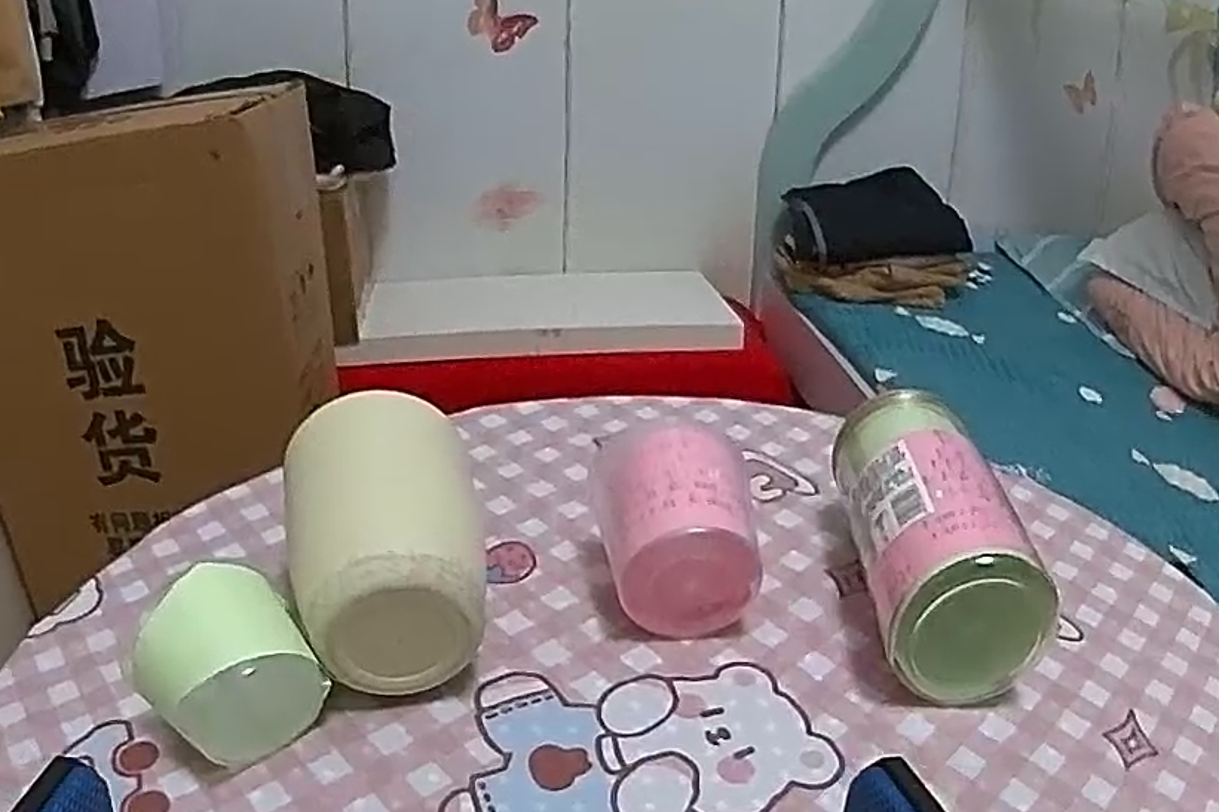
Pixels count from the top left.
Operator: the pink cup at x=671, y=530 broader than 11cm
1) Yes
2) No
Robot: 2
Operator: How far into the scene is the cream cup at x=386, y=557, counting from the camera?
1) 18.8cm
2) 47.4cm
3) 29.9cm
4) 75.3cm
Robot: 3
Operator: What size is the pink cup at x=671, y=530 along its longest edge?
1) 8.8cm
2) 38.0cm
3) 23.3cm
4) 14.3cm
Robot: 1
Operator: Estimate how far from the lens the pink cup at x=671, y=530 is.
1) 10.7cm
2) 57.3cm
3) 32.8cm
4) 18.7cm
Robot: 3
